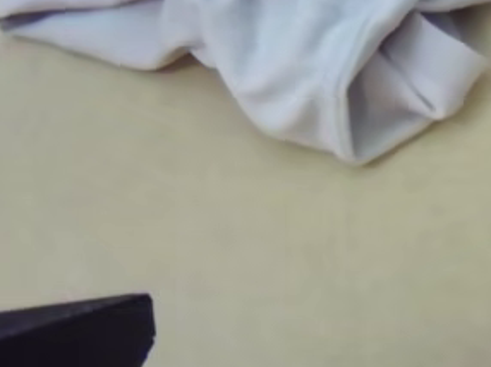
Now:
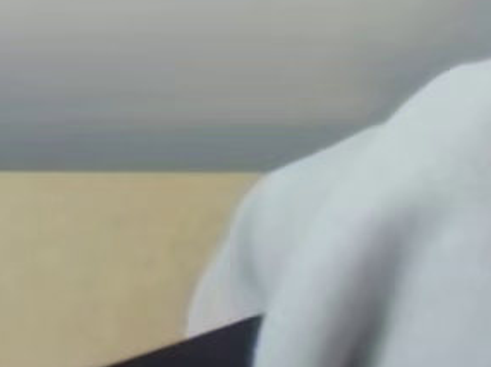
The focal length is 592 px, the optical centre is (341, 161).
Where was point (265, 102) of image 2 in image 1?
out of view
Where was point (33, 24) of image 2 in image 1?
out of view
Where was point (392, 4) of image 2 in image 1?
out of view
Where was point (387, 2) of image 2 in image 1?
out of view
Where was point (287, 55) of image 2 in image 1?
out of view
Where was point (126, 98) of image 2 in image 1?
out of view
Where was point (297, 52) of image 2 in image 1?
out of view
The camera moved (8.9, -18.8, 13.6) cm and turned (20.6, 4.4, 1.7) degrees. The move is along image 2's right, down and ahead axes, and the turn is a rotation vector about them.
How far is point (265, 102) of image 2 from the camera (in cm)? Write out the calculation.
In image 1: out of view, so can't triangulate
Estimated depth ≈ 46.0 cm
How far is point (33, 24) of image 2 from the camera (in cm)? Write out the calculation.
In image 1: out of view, so can't triangulate
Estimated depth ≈ 43.0 cm
